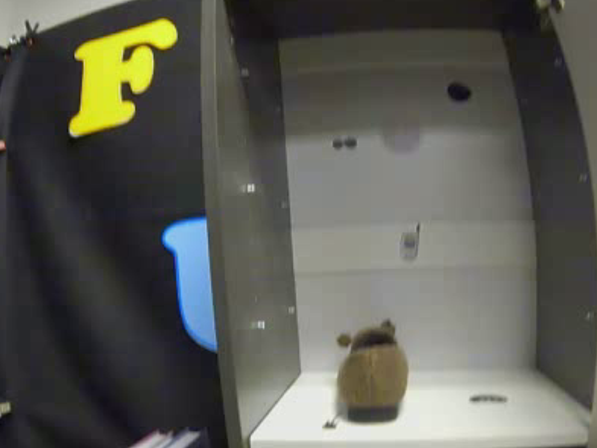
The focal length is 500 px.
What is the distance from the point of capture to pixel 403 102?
0.715 m

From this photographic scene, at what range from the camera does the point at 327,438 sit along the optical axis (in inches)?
16.29

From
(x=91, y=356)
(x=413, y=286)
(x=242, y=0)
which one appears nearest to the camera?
(x=242, y=0)

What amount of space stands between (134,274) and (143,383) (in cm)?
25.5

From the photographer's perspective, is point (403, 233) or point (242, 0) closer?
point (242, 0)

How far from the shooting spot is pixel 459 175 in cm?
68.4

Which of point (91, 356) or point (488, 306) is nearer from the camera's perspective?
point (488, 306)

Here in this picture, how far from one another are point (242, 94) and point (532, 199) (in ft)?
1.367

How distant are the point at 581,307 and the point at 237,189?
0.384 m

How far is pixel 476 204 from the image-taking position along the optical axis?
674 mm

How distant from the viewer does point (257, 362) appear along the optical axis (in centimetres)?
48.8

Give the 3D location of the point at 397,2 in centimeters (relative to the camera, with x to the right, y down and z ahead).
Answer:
(12.5, -36.0, 61.3)

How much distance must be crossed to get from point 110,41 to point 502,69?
34.81 inches

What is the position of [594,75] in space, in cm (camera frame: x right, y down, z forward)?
(25.0, -17.2, 36.9)

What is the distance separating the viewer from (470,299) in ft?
2.164

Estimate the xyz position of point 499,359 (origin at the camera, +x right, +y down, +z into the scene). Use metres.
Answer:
(0.285, 0.205, 0.639)

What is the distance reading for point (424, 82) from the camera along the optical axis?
711 mm

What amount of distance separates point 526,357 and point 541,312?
0.083 metres

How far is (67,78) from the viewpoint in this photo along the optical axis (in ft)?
3.613

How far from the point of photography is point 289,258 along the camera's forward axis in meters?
0.674

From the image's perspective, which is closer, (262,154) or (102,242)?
(262,154)

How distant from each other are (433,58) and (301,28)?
0.199 metres

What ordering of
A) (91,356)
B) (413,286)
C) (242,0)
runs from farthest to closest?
(91,356) > (413,286) > (242,0)
